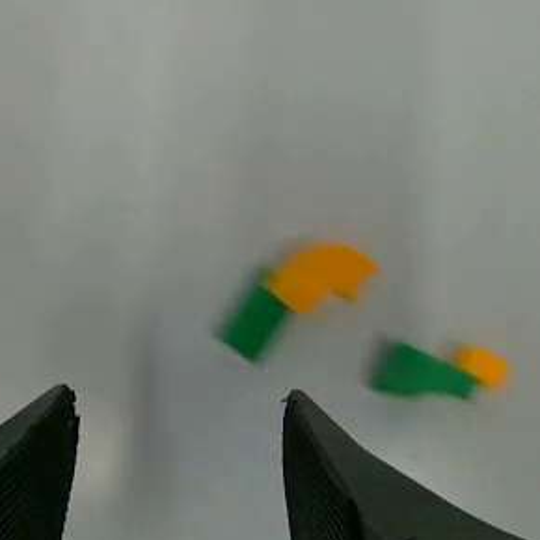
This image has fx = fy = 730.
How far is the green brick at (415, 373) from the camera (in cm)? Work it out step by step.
Real size: about 3.9 cm
Edges: (374, 363), (477, 389)
Size in pixels = sqrt((477 - 374)^2 + (389 - 363)^2) = 106 px
Depth = focal length * real size / size in pixels = 730 * 3.9 / 106 = 26.9 cm
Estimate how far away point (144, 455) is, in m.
0.277
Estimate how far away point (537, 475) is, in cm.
27.8
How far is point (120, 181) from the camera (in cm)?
28.8
